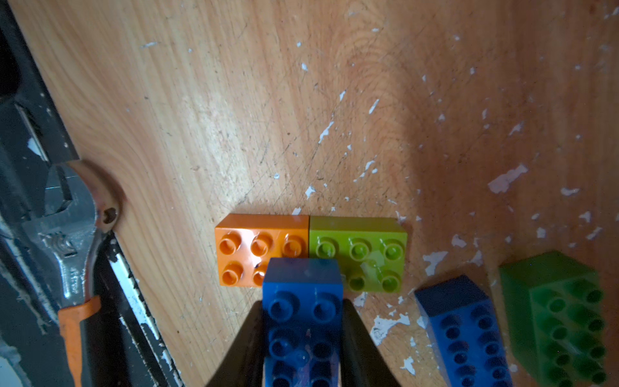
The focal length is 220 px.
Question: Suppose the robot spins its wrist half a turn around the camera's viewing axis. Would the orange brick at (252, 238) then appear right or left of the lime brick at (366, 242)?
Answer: right

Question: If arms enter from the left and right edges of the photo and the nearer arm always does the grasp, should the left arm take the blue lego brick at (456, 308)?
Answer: no

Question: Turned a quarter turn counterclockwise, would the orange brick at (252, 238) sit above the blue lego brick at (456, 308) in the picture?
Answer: no

